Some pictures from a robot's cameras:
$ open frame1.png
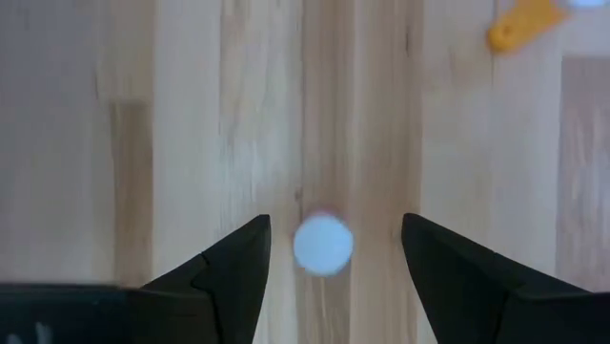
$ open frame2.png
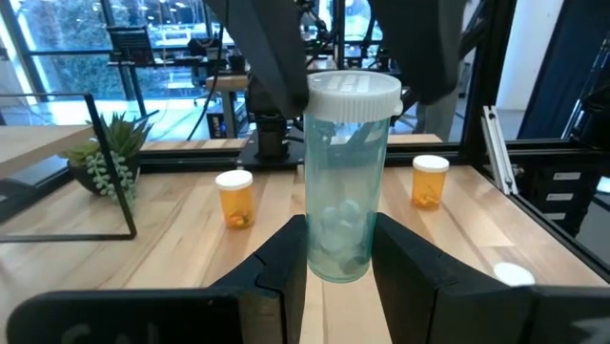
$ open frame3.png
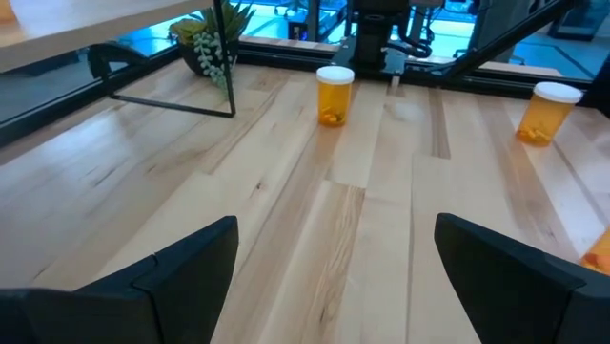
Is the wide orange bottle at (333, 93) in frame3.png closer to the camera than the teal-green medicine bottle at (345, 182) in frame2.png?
Nope
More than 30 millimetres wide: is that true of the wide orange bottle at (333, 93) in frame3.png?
Yep
